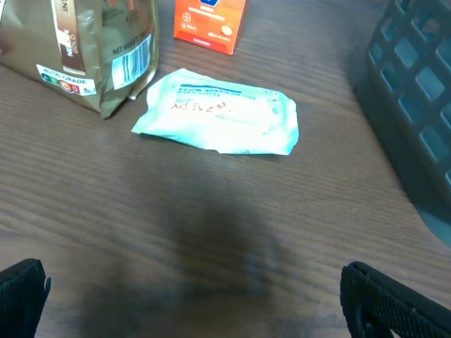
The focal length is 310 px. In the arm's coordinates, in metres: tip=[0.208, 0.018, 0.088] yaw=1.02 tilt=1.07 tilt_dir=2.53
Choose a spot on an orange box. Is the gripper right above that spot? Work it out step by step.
Orange box: pixel (208, 18)
Going straight down, the gripper lands at: (171, 325)
Gap right in the image ≈ 0.021 m
Gap up in the image ≈ 0.269 m
Image right, in the arm's axes = (cos(yaw), sin(yaw)) = (cos(1.02), sin(1.02)) = (0.523, 0.852)
Image up, in the arm's axes = (-sin(yaw), cos(yaw)) = (-0.852, 0.523)
Move = gap right × image right + gap up × image up = 0.021 × (0.523, 0.852) + 0.269 × (-0.852, 0.523) = (-0.218, 0.159) m
Goal = tip + move = (0.208, 0.018) + (-0.218, 0.159) = (-0.010, 0.177) m
Distance to move = √((-0.218)² + 0.159²) = 0.270 m
Lined up (within 0.02 m)? 0.270 ≥ 0.02, so no
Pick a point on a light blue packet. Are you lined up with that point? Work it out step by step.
Light blue packet: pixel (229, 117)
Going straight down, the gripper lands at: (171, 325)
Gap right in the image ≈ 0.036 m
Gap up in the image ≈ 0.140 m
Image right, in the arm's axes = (cos(yaw), sin(yaw)) = (cos(1.02), sin(1.02)) = (0.523, 0.852)
Image up, in the arm's axes = (-sin(yaw), cos(yaw)) = (-0.852, 0.523)
Move = gap right × image right + gap up × image up = 0.036 × (0.523, 0.852) + 0.140 × (-0.852, 0.523) = (-0.100, 0.104) m
Goal = tip + move = (0.208, 0.018) + (-0.100, 0.104) = (0.108, 0.122) m
Distance to move = √((-0.100)² + 0.104²) = 0.144 m
Lined up (within 0.02 m)? 0.144 ≥ 0.02, so no
